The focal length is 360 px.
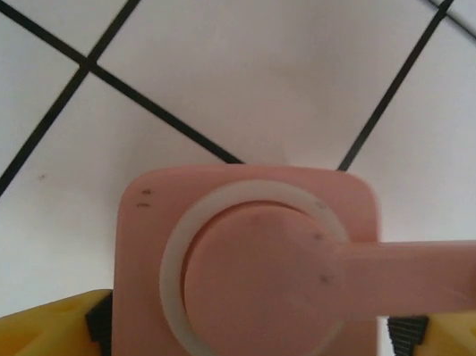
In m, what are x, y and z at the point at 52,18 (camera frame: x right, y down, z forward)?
(-0.065, -0.056, 0.125)

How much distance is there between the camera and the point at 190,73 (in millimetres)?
131

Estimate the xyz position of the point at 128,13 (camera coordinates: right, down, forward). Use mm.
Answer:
(-39, -59, 128)

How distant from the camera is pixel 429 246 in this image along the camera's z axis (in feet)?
0.196

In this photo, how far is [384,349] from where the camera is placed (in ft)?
0.459

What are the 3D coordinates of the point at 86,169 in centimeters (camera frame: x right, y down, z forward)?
(-5.4, -0.3, 12.7)

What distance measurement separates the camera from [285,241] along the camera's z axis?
0.190ft

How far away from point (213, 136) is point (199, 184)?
6.6 centimetres

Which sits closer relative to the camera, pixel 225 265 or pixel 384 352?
pixel 225 265

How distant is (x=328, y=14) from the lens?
0.136 meters

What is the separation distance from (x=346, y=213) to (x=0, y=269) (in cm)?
12.0

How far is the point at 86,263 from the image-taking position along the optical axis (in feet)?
0.418

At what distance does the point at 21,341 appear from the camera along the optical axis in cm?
7.3

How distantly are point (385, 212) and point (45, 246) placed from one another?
128 millimetres

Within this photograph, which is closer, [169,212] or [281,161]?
[169,212]

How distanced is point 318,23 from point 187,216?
10.6 cm

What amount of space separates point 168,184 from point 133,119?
70 mm

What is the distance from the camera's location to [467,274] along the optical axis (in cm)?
5.9

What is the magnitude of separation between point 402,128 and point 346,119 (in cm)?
2.4

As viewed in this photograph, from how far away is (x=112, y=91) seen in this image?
0.419 ft

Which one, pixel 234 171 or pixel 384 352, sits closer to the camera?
pixel 234 171
